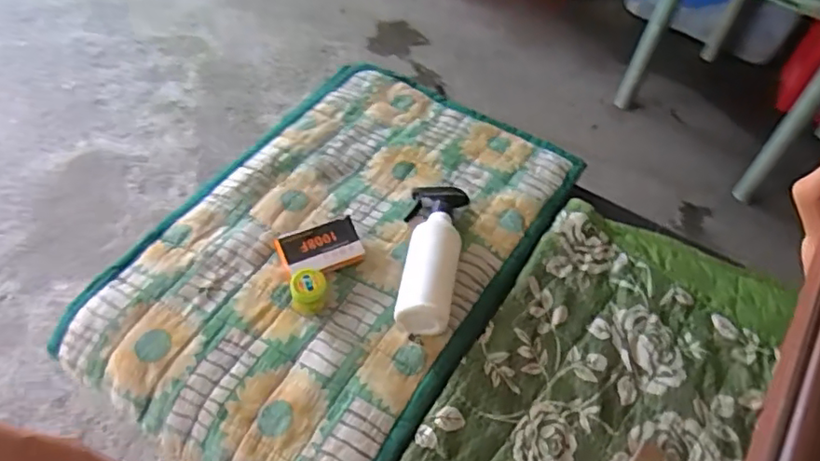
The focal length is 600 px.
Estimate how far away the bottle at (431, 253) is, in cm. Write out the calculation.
Opposite edges: (442, 185), (416, 337)
True size ≈ 21.0 cm
Size in the image = √((442 − 416)² + (337 − 185)²) = 154 px
Distance = focal length × true size / size in the image = 600 × 21.0 / 154 = 81.8 cm
